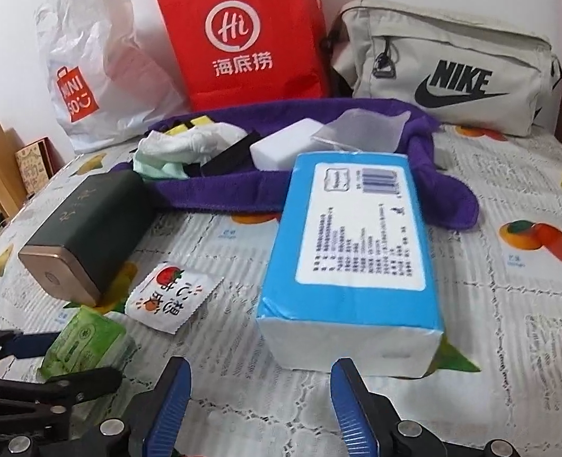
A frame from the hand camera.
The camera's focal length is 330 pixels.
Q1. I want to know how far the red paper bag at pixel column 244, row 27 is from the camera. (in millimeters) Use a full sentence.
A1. The estimated depth of the red paper bag at pixel column 244, row 27 from the camera is 421 millimeters.

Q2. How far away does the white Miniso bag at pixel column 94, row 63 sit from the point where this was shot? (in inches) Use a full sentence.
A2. The white Miniso bag at pixel column 94, row 63 lies at roughly 16.1 inches from the camera.

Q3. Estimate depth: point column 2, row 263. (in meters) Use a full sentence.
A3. The z-distance from the camera to point column 2, row 263 is 0.326 meters.

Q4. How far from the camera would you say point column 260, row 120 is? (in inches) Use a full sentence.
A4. The estimated depth of point column 260, row 120 from the camera is 17.6 inches.

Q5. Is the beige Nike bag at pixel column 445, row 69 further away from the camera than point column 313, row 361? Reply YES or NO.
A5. YES

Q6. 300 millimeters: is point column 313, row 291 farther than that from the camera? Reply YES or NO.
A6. NO

